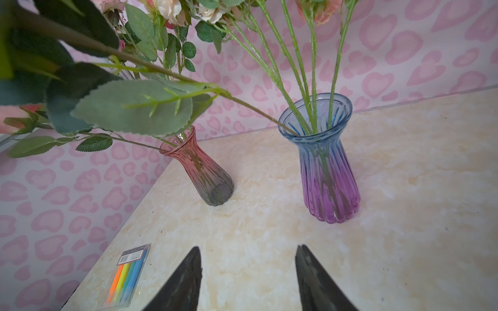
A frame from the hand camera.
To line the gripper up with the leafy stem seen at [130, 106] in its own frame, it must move 69 millimeters up.
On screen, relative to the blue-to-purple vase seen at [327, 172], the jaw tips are lower.
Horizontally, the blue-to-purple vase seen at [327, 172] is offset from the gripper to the right.
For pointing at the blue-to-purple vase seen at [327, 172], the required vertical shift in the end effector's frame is down.
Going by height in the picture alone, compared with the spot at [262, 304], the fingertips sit higher.
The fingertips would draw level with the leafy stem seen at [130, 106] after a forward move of 28 millimeters.
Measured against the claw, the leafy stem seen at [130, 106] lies left.
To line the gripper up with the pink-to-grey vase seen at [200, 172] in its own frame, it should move 118 millimeters left and 154 millimeters down.
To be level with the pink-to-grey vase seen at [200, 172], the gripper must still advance 328 millimeters.
